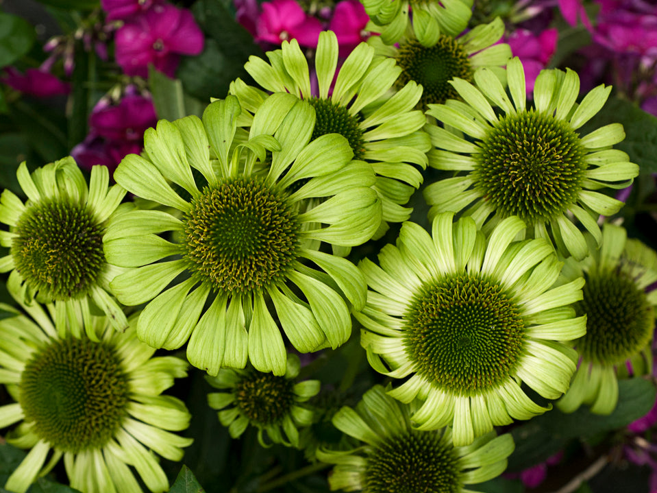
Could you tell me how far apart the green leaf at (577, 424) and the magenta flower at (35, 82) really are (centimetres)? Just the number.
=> 25
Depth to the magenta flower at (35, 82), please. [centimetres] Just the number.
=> 35
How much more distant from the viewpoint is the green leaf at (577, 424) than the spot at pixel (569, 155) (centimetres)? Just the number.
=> 4
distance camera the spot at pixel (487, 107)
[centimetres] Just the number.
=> 25
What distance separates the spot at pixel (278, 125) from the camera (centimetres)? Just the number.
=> 23
